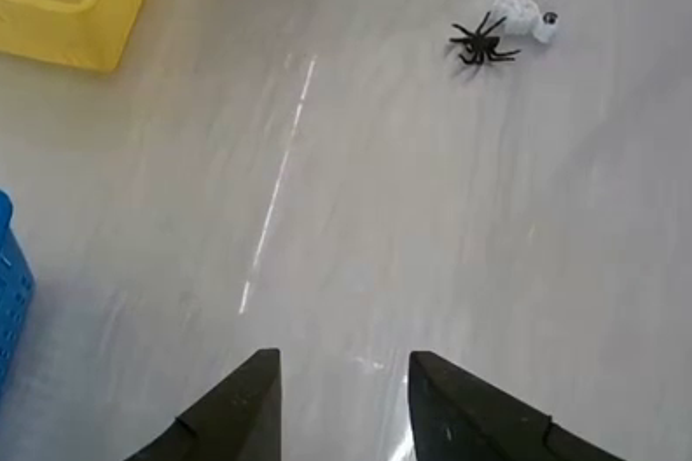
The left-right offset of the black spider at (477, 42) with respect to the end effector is 80 mm right.
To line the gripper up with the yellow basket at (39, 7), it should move 109 mm left and 79 mm up.
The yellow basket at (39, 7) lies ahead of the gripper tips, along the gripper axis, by 142 mm.
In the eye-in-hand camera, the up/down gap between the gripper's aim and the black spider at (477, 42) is 69 mm up.
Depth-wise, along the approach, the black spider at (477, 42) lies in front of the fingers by 205 mm.
